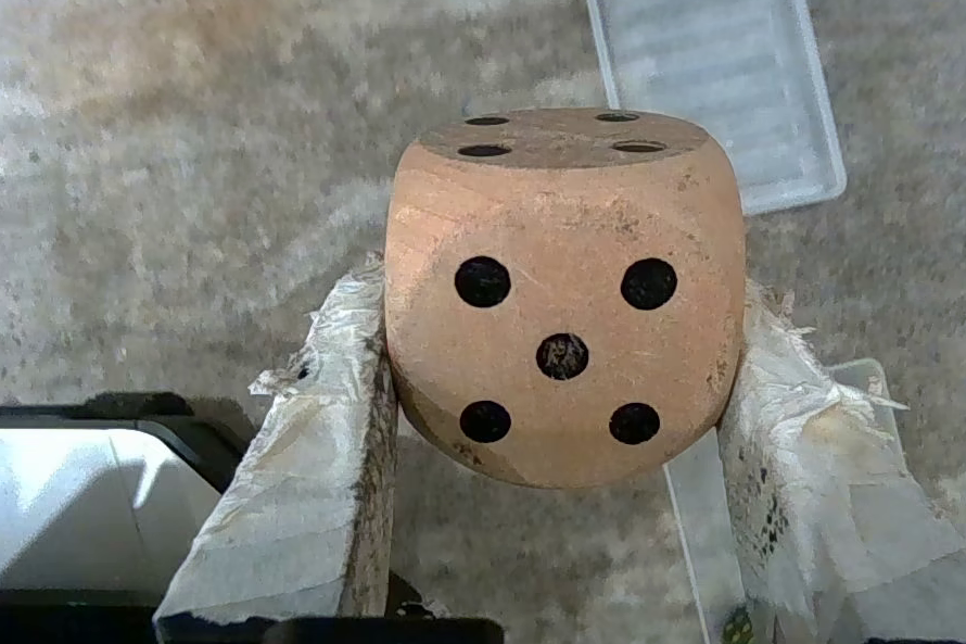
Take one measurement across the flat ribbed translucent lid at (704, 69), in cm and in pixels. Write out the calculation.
Actual size ≈ 18.9 cm
Edge pixels: (606, 92), (816, 45)
Apparent size = √((816 − 606)² + (92 − 45)²) = 215 px
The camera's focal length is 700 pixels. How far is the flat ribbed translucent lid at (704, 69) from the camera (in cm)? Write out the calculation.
Depth = focal length × actual size / apparent size = 700 × 18.9 / 215 = 61.5 cm
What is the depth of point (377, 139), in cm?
64.1
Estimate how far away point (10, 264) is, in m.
0.663
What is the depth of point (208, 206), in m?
0.651
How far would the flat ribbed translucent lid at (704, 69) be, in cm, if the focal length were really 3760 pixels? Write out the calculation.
Depth = focal length × actual size / apparent size = 3760 × 18.9 / 215 = 330.5 cm
